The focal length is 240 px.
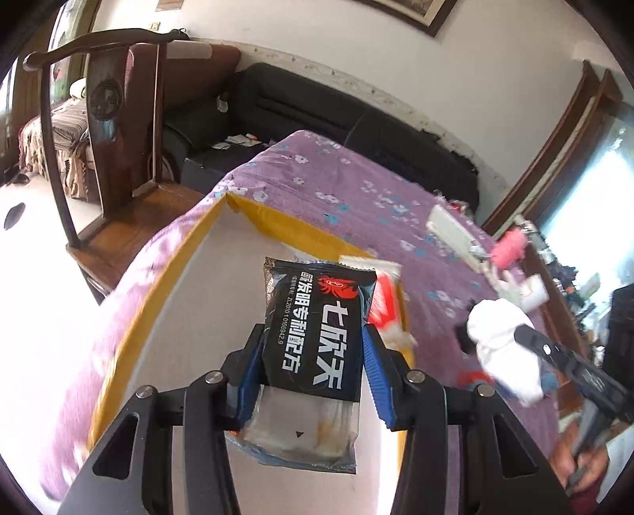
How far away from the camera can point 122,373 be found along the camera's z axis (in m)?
0.11

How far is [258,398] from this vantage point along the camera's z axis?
0.09m

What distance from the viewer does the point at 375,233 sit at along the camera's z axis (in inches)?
16.32

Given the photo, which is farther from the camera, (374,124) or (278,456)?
(374,124)

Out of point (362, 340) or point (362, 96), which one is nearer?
point (362, 340)

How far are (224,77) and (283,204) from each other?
1484mm

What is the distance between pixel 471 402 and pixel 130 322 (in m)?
0.23

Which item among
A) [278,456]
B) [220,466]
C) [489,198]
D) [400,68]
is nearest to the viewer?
[220,466]

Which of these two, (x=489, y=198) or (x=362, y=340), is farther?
(x=489, y=198)

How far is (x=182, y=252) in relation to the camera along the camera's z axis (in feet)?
0.61

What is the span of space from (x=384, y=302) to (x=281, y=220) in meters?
0.14

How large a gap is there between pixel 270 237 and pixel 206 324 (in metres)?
0.13

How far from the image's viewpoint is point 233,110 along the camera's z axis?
4.058ft

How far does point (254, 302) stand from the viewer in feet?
0.74

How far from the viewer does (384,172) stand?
2.170 feet

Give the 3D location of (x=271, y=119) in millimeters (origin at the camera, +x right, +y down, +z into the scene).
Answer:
(-272, -899, 1278)

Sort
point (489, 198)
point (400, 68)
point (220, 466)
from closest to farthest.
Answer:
point (220, 466) < point (400, 68) < point (489, 198)

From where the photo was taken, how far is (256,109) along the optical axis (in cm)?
125.0

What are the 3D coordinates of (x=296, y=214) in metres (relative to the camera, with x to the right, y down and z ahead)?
(-0.028, -0.076, 0.350)

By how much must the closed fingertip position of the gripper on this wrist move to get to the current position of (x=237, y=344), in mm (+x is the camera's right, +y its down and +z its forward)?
(-66, 32, 62)

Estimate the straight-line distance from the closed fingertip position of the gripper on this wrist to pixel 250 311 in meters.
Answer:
0.11

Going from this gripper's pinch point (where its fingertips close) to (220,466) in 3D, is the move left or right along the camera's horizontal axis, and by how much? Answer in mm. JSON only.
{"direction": "left", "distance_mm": 23}

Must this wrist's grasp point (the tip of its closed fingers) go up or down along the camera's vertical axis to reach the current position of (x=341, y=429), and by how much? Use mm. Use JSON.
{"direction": "down", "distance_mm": 34}

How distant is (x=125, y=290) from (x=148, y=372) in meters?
0.09

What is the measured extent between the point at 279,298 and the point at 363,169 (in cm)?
58.2

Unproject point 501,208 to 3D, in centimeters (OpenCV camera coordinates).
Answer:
(139.3, -43.8, 139.7)

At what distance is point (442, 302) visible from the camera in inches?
14.77
